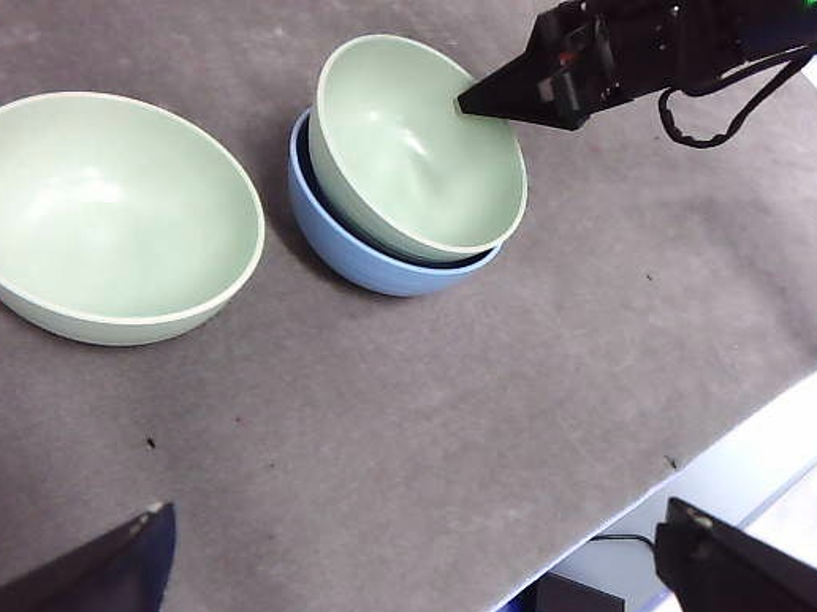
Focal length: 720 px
<question>How far is the blue bowl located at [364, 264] displaced sideways from the gripper fingers, in cm?</question>
<answer>Roughly 3.0 centimeters to the left for the blue bowl.</answer>
<question>What's the depth to the blue bowl, in cm?</question>
<answer>Estimated at 38.5 centimeters.</answer>
